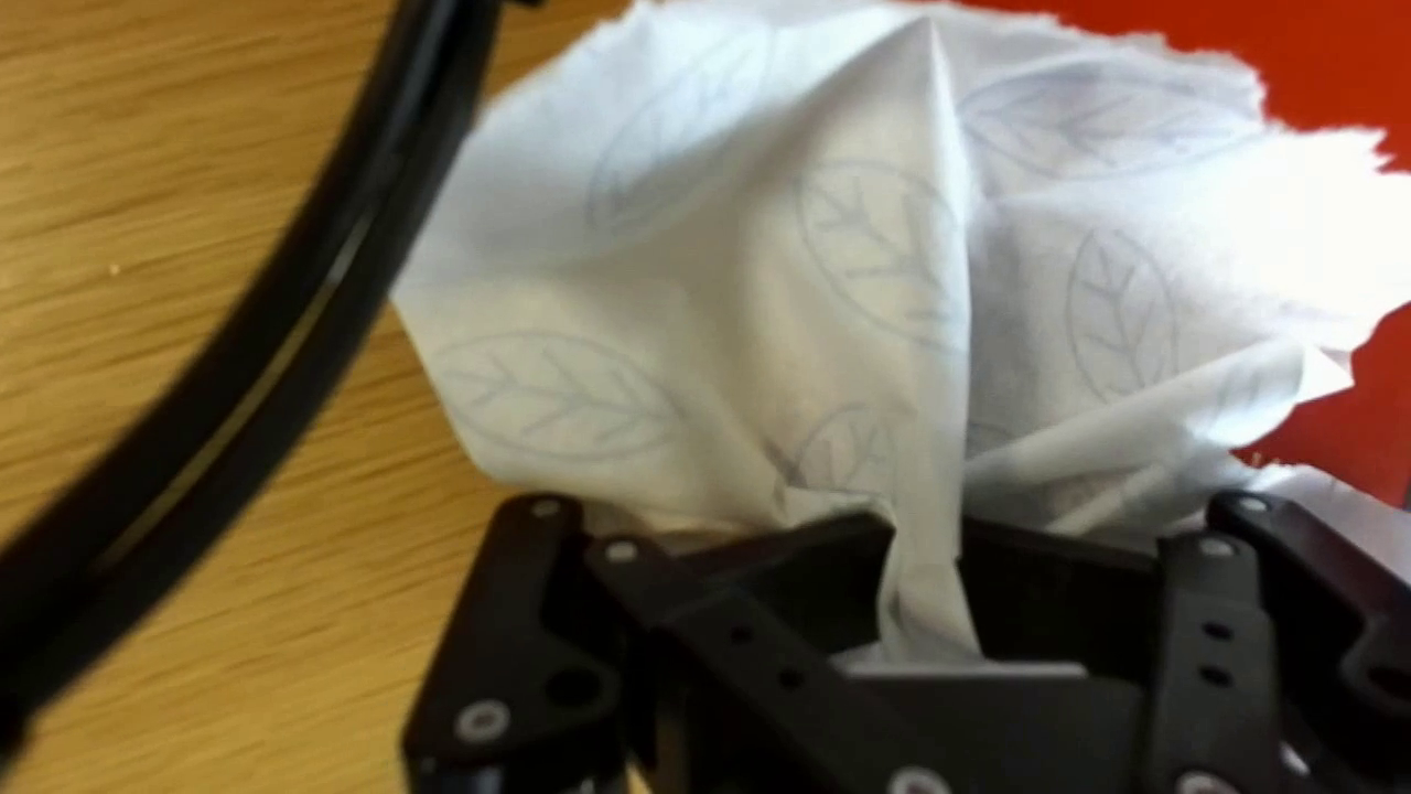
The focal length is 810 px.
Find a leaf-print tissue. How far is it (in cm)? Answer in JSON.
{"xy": [918, 263], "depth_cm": 13.4}
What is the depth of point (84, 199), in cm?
15.7
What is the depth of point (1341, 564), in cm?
10.7
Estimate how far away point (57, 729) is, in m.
0.165
